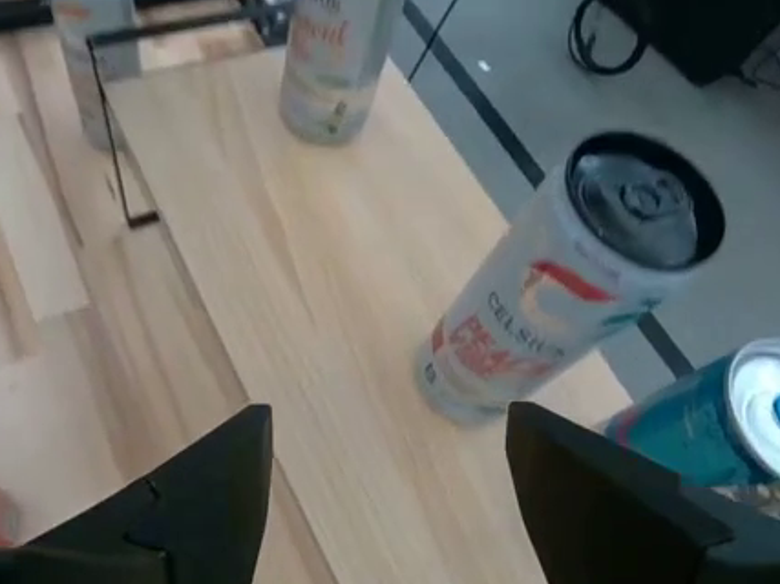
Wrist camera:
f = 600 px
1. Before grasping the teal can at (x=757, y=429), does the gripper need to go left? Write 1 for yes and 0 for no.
0
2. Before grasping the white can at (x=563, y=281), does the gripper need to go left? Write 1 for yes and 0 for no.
0
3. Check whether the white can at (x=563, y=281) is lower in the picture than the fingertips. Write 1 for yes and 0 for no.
0.
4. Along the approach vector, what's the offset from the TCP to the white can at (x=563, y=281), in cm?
About 9.4 cm.
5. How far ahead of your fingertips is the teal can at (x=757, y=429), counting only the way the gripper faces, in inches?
About 2.6 in.
